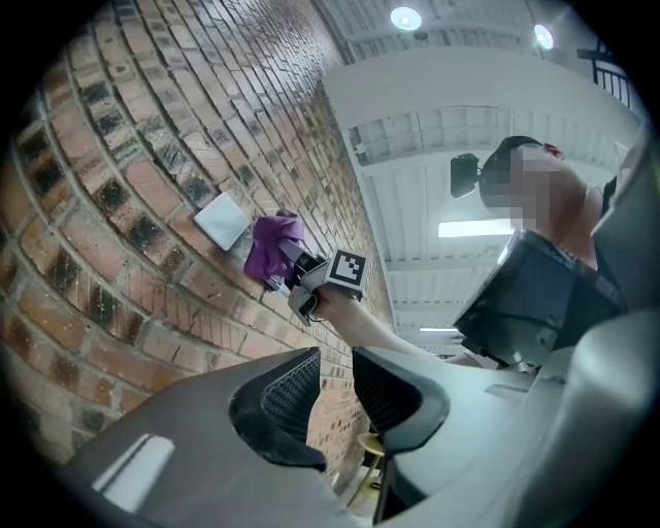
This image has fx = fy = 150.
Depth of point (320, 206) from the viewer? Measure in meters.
0.62 meters

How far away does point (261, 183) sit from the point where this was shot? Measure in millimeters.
358 millimeters

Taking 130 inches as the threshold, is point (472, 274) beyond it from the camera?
no

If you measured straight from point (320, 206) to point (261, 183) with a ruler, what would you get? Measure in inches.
12 inches

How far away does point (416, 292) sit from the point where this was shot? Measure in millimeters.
2724 millimeters

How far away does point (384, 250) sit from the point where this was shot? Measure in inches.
87 inches

